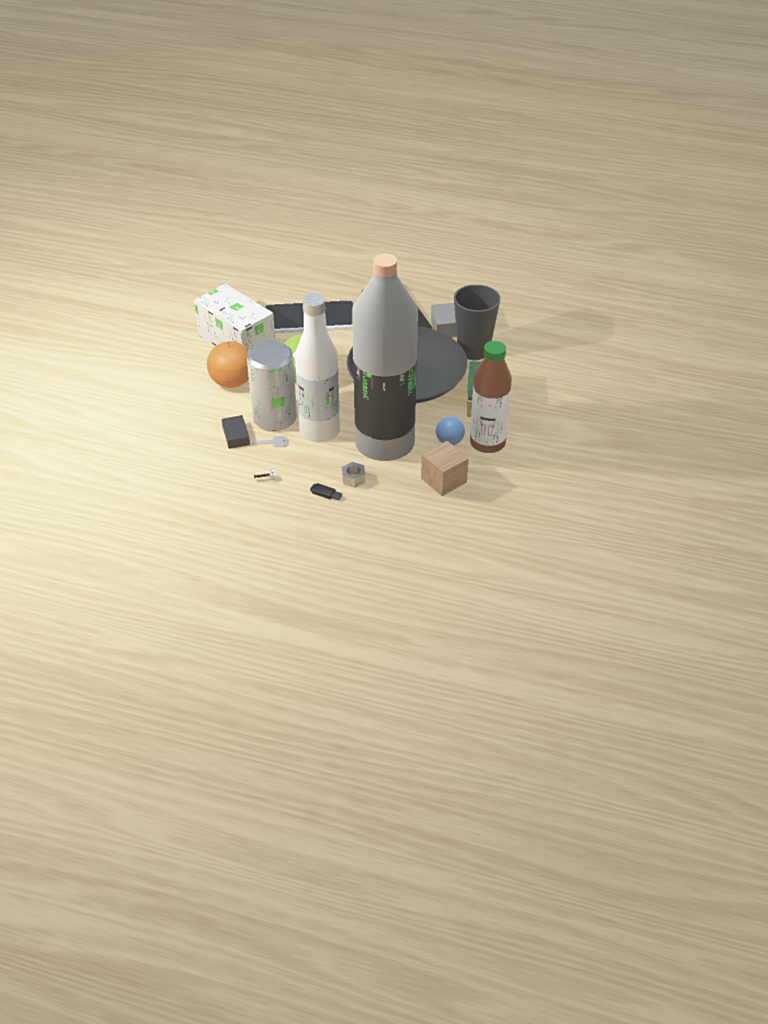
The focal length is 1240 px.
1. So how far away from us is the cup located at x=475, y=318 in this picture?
~189 centimetres
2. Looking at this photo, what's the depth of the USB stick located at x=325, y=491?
~173 centimetres
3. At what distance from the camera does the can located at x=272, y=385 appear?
~177 centimetres
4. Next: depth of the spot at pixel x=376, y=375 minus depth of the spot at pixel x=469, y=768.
~26 centimetres
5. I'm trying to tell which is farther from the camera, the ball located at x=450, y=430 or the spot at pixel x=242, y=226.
the spot at pixel x=242, y=226
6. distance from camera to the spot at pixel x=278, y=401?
~179 centimetres
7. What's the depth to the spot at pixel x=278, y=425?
~182 centimetres
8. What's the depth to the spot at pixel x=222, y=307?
~194 centimetres
